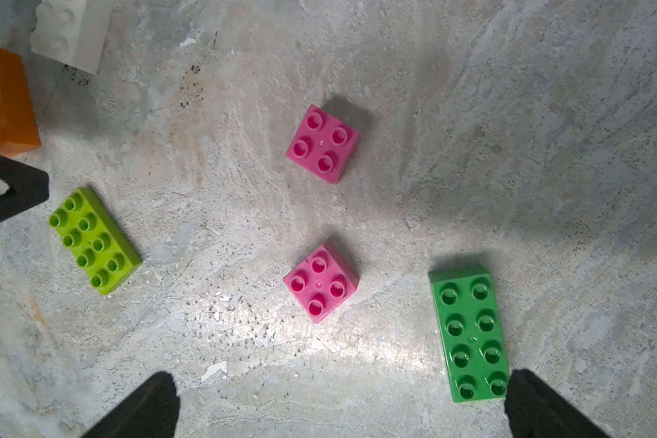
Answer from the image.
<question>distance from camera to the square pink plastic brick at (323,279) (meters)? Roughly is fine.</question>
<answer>~0.19m.</answer>
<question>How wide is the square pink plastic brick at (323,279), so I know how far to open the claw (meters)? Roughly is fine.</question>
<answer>~0.03m.</answer>
